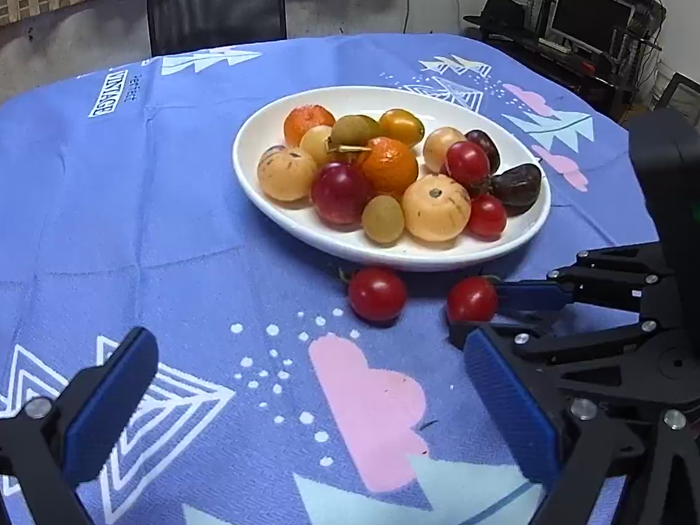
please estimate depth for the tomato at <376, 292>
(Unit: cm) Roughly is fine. about 20 centimetres
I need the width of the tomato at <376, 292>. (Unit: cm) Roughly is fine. about 3 centimetres
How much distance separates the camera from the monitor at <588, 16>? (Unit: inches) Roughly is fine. about 46 inches
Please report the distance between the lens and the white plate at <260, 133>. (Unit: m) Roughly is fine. about 0.31 metres
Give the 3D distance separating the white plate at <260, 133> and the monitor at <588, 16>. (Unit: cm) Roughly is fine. about 179 centimetres
